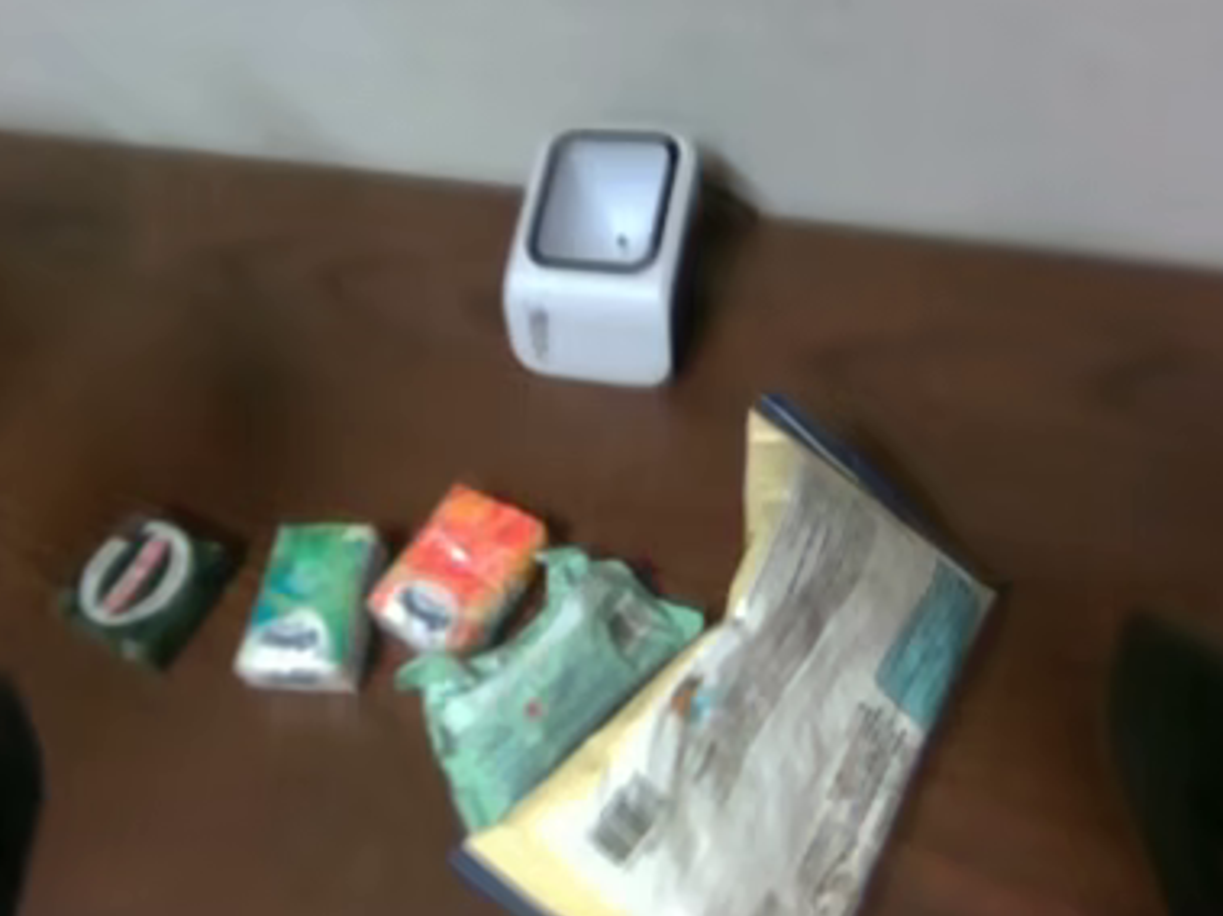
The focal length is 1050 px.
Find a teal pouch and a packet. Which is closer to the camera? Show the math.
Teal pouch: at (524, 698), depth ≈ 41.0 cm
Packet: at (308, 627), depth ≈ 46.3 cm
Comparison: 41.0 < 46.3
Closer to the camera: teal pouch
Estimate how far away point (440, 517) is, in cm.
48.9
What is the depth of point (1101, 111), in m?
0.492
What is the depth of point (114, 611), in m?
0.497
